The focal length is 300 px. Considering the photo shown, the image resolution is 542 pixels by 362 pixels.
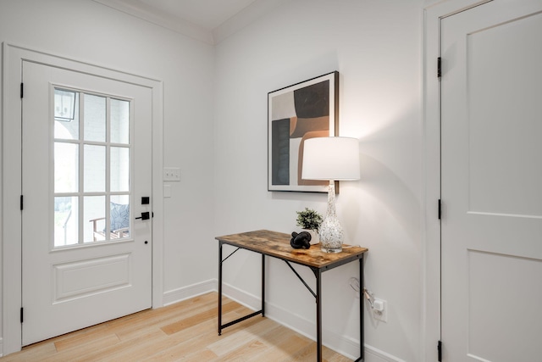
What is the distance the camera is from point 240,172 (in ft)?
9.33

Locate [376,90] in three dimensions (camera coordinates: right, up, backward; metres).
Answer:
(0.65, 0.56, -1.84)

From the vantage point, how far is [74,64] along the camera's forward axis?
2.31 meters

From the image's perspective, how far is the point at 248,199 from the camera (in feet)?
9.05

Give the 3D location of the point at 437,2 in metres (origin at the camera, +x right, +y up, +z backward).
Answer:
(0.87, 0.94, -1.57)

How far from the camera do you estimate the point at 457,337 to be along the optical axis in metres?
1.54

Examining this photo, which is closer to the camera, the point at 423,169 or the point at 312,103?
the point at 423,169

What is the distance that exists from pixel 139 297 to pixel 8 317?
877mm

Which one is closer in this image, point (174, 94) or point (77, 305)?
point (77, 305)

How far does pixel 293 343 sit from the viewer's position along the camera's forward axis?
84.1 inches

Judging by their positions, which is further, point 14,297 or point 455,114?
point 14,297

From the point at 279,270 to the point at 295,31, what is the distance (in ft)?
6.31

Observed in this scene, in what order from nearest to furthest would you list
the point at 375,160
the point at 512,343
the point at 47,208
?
the point at 512,343 → the point at 375,160 → the point at 47,208

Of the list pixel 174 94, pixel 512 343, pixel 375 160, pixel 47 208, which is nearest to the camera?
pixel 512 343

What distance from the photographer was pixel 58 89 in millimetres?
2260

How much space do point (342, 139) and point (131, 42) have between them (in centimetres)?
209

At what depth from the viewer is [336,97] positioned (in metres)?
2.01

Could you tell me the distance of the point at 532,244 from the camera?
132cm

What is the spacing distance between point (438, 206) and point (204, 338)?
1835 mm

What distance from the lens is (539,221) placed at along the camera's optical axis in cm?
130

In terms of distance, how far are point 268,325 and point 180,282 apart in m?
1.01

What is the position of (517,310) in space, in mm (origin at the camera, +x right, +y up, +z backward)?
(1130, -595, -1371)

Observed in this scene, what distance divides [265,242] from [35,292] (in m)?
1.71
